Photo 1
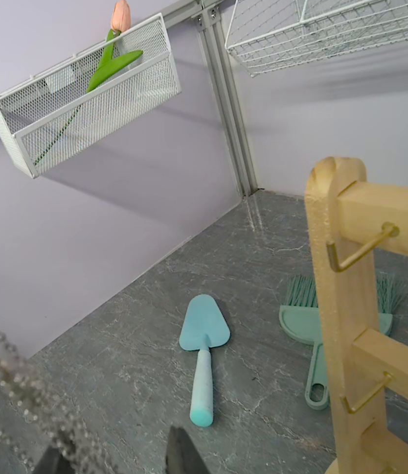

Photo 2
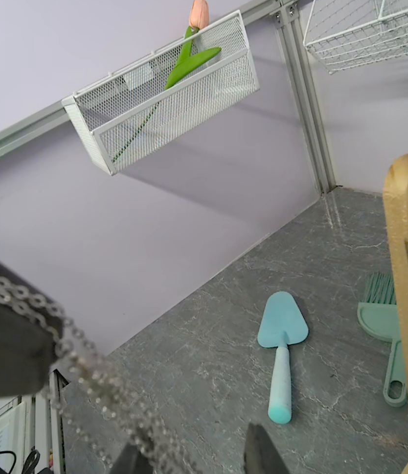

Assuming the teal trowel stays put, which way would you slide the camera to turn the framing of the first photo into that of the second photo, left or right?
left

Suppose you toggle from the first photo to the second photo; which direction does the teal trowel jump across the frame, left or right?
right

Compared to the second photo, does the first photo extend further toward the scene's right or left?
right

